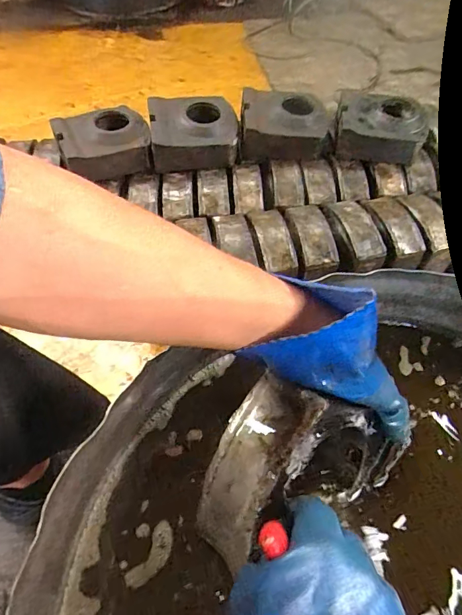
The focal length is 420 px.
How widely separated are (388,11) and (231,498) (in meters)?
2.422

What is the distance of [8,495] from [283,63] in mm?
1719

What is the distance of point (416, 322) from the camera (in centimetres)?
49.1

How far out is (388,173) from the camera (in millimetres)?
921

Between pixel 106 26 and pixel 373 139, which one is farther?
pixel 106 26

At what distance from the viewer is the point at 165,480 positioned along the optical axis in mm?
406

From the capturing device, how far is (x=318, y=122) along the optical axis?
0.934 metres

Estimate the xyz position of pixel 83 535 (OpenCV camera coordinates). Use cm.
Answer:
(-13.0, 20.1, 37.1)

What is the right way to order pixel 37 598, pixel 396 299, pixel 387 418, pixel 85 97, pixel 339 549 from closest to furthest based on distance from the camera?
1. pixel 339 549
2. pixel 37 598
3. pixel 387 418
4. pixel 396 299
5. pixel 85 97

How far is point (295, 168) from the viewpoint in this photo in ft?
2.965

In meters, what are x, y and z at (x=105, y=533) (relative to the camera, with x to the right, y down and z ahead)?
(-0.112, 0.201, 0.376)

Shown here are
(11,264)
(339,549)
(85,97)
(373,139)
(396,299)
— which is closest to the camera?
(11,264)

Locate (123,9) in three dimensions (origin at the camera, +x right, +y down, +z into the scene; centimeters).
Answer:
(-48.2, -133.7, 189.1)

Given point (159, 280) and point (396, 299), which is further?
point (396, 299)

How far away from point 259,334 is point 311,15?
6.502 feet

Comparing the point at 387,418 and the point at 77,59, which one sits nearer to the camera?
the point at 387,418

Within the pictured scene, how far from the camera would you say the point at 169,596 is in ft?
1.146

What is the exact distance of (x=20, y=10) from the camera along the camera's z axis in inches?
82.64

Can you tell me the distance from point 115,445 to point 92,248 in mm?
241

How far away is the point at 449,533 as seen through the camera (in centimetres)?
38.1

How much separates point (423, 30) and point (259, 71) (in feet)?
3.007

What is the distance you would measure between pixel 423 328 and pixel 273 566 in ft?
1.175

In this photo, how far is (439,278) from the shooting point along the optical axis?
1.416 feet
